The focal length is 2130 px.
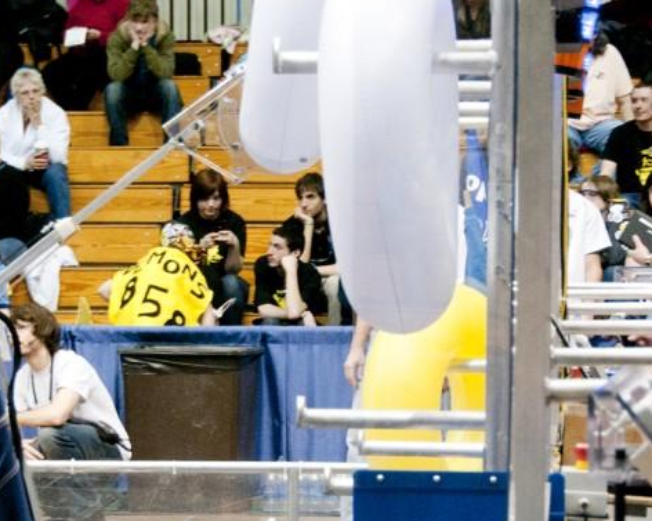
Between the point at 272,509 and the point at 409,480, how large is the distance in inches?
155

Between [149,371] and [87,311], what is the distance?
3.98 ft

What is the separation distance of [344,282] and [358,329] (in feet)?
15.4

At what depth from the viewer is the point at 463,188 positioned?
599 cm

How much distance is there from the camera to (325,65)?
140 inches

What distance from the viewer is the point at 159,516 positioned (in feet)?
24.7

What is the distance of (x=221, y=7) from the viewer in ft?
57.1

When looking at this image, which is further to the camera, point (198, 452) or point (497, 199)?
point (198, 452)

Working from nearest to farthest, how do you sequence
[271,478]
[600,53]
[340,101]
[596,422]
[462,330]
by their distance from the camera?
[596,422] → [340,101] → [462,330] → [271,478] → [600,53]

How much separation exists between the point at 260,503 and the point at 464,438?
4.69 ft

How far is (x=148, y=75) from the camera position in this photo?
15194 millimetres

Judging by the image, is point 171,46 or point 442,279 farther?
point 171,46

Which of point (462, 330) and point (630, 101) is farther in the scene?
point (630, 101)

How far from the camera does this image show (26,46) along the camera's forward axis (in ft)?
53.0

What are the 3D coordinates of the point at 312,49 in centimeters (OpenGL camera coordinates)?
(-3, 44, -439)

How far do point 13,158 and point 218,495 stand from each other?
23.1 ft

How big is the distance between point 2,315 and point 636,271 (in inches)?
151

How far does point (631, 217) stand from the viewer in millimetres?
9814

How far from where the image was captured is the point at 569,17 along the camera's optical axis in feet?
11.7

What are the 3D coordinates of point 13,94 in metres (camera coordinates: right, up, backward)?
(-2.10, 1.11, -14.22)

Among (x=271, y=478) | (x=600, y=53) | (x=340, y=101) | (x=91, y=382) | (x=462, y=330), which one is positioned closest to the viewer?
(x=340, y=101)

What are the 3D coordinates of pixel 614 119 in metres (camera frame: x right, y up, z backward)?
(1.79, 0.88, -13.33)

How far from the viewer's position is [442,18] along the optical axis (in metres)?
3.69
